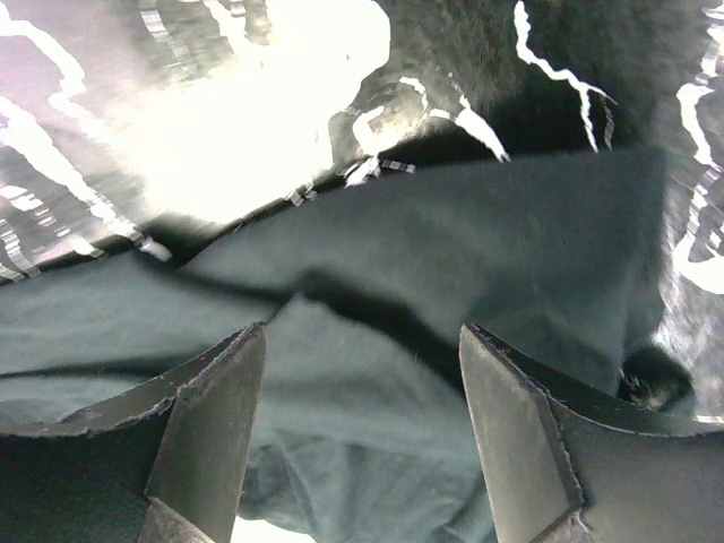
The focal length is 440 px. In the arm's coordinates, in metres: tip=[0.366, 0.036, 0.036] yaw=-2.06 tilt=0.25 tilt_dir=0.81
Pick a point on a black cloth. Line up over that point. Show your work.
Black cloth: at (365, 277)
Spot straight below the gripper: (372, 298)
Offset right in the picture ~ -0.002 m
Offset up in the picture ~ 0.010 m
Picture right, in the arm's axes = (cos(yaw), sin(yaw)) = (cos(-2.06), sin(-2.06)) = (-0.470, -0.883)
Picture up, in the arm's axes = (-sin(yaw), cos(yaw)) = (0.883, -0.470)
Move = offset right * picture right + offset up * picture up = -0.002 * (-0.470, -0.883) + 0.010 * (0.883, -0.470) = (0.010, -0.003) m
Target = tip + move = (0.366, 0.036) + (0.010, -0.003) = (0.376, 0.033) m
Length of the move = sqrt(0.010**2 + (-0.003)**2) = 0.010 m
Lined up to begin with (within 0.02 m)? 0.010 < 0.02, so yes
